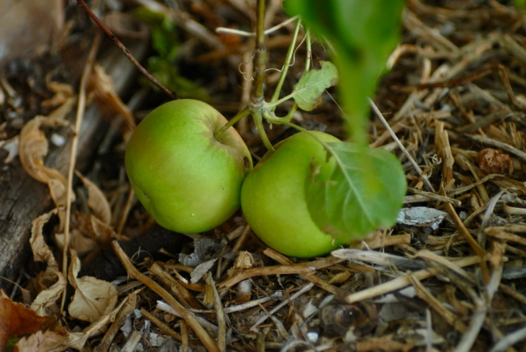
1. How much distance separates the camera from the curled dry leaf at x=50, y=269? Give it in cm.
37.3
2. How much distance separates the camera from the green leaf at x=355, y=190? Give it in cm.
30.1
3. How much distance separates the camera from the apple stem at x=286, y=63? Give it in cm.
33.6
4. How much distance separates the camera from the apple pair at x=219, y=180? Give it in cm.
33.7
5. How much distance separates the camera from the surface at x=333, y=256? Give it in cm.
33.5
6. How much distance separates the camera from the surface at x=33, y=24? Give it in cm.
46.3
